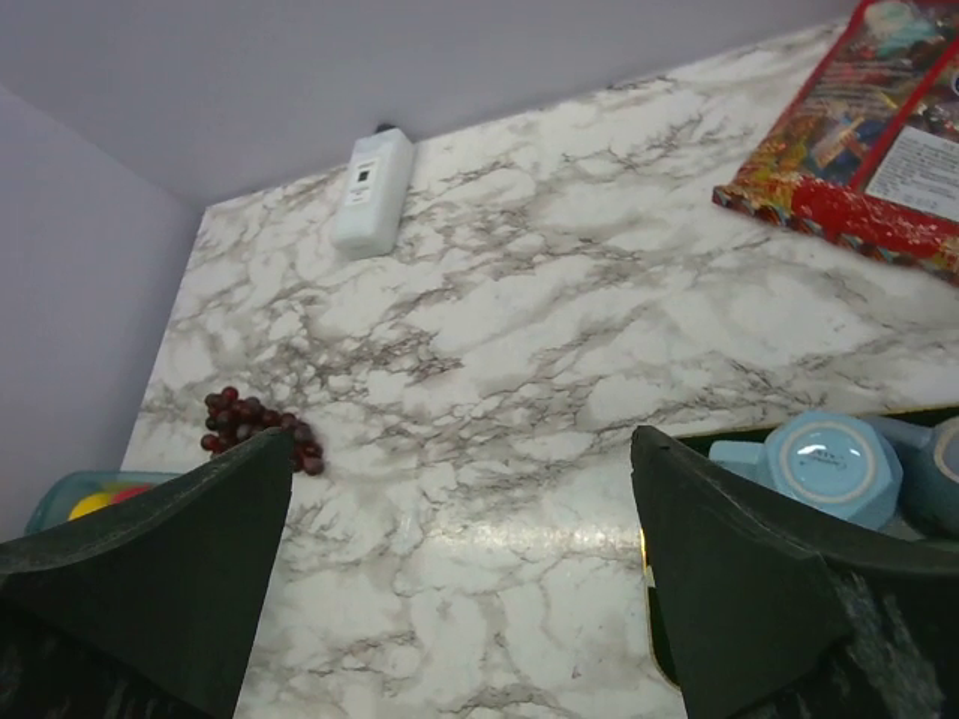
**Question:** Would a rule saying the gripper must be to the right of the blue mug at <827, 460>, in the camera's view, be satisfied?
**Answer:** no

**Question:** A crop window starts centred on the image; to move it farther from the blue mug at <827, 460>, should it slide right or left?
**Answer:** left

